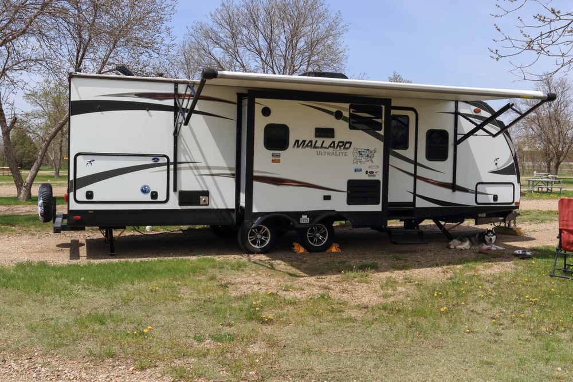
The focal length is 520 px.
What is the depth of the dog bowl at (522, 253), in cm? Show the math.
Edge pixels: (513, 253), (532, 253)
Real span: about 35.5 cm
Apparent span = 532 - 513 = 19 px
Distance = focal length * real span / apparent span = 520 * 35.5 / 19 = 971.6 cm
